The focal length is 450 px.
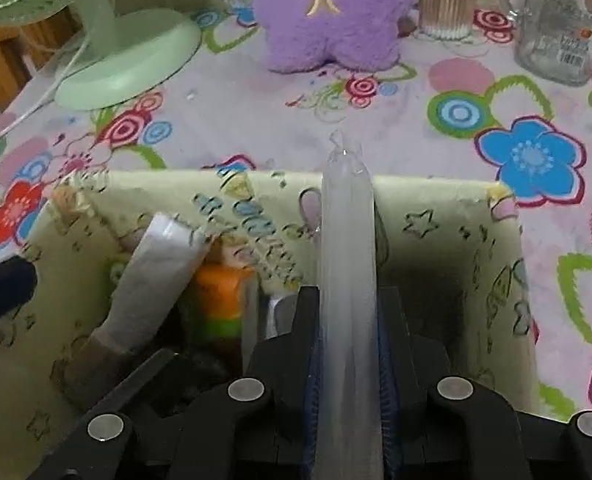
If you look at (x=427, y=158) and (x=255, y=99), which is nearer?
(x=427, y=158)

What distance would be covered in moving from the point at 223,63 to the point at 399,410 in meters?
0.392

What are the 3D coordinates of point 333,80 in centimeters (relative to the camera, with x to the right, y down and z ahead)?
(3.0, -13.3, 36.0)

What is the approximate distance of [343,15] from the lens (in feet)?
1.061

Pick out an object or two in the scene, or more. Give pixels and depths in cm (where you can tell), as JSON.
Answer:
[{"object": "long clear plastic packet", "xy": [347, 273]}, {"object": "pale yellow cartoon-print fabric box", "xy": [446, 214], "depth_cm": 16.5}, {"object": "flowery tablecloth", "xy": [571, 126], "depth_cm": 29.2}]

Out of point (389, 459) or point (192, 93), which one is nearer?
point (389, 459)

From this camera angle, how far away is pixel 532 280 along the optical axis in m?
0.229

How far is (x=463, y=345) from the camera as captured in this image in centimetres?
16.7

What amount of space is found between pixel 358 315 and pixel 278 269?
94 millimetres

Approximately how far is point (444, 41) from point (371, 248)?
0.331 m

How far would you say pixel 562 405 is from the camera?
0.611 ft

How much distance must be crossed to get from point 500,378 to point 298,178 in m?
0.100

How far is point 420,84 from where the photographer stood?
13.42 inches

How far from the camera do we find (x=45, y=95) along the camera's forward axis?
404 millimetres

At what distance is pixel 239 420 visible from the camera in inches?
2.97

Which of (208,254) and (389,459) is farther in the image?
(208,254)

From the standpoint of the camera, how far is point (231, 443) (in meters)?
0.070

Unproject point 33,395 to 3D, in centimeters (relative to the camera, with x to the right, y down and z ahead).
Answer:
(-11.2, 6.8, 16.1)
